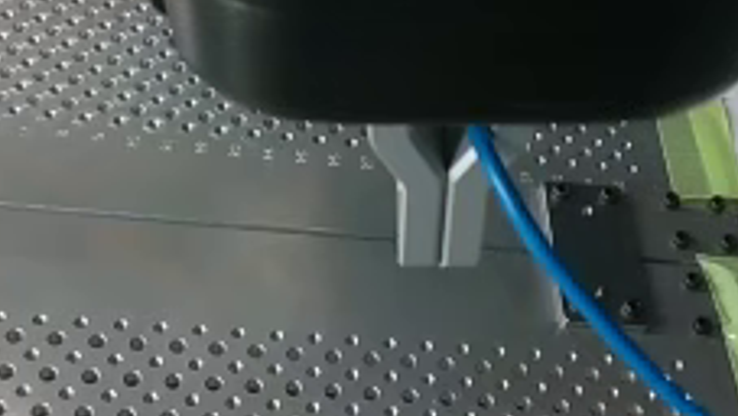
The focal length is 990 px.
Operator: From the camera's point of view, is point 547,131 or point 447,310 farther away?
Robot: point 547,131
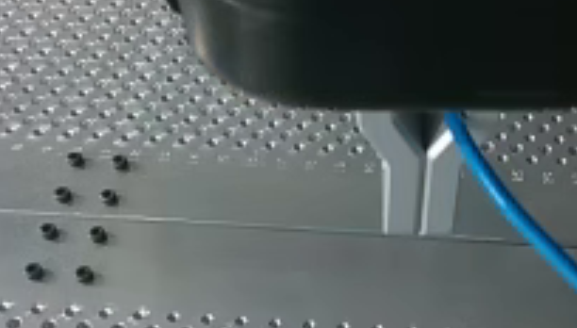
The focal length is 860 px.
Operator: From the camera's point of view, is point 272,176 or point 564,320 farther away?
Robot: point 272,176
